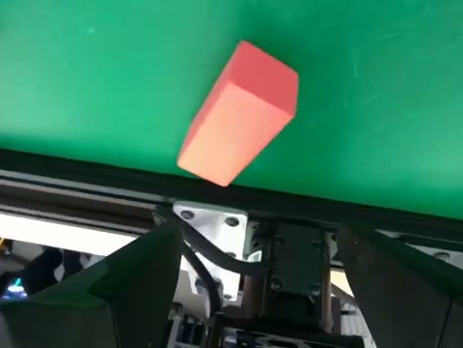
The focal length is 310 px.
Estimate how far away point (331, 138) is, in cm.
17.2
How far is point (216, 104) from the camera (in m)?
0.13
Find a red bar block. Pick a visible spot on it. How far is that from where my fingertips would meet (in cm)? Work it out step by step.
Where the fingertips would meet: pixel (267, 232), depth ≈ 11.0 cm
Red bar block: pixel (248, 110), depth ≈ 13.1 cm
Forward = object depth - fingertip depth = 13.1 - 11.0 = 2.1 cm
Right of the fingertips ≈ -0.6 cm
Down from the fingertips ≈ -4.7 cm
Total distance = sqrt(forward^2 + right^2 + down^2) = sqrt(2.1^2 + (-0.6)^2 + (-4.7)^2) = 5.2 cm
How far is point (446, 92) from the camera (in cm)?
13.9
